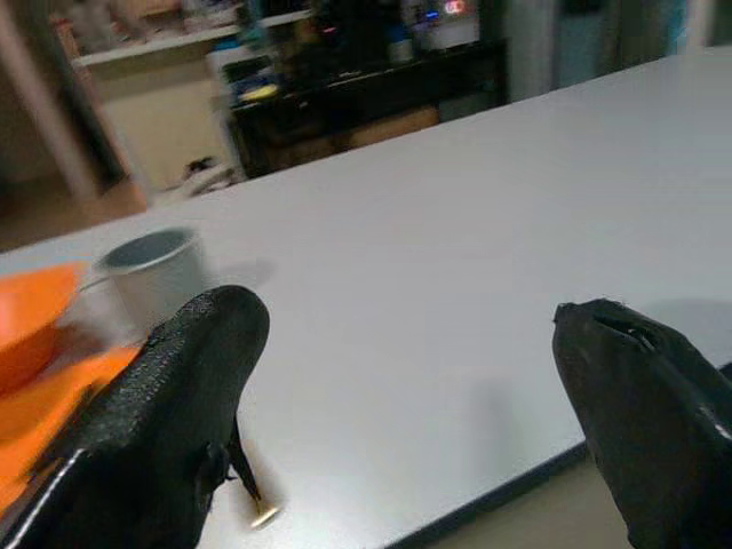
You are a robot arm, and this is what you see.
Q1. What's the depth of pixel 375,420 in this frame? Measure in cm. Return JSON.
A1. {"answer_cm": 27.5}

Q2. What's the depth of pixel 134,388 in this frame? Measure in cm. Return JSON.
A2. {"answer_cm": 6.3}

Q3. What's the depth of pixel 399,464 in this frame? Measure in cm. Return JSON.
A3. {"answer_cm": 24.6}

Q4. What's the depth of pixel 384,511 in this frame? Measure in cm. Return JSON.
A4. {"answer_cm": 22.5}

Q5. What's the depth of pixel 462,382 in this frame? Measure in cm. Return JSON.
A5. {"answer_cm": 28.5}

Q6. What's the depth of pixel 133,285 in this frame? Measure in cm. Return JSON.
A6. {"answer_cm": 34.8}

